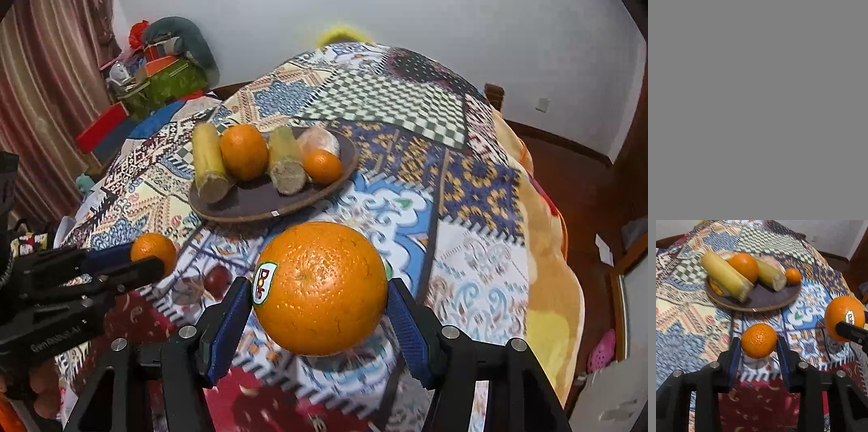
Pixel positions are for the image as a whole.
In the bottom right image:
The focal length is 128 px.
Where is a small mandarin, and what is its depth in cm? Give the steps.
Location: (759, 340)
Opposite edges: (745, 353), (773, 328)
Size in pixels = sqrt((773 - 745)^2 + (353 - 328)^2) = 38 px
True size: about 3.5 cm
Distance = focal length * true size / size in pixels = 128 * 3.5 / 38 = 11.8 cm
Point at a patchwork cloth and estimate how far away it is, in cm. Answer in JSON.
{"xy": [661, 332], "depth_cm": 15.4}
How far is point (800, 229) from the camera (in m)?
1.329
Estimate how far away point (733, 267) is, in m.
0.200
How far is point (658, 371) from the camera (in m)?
0.116
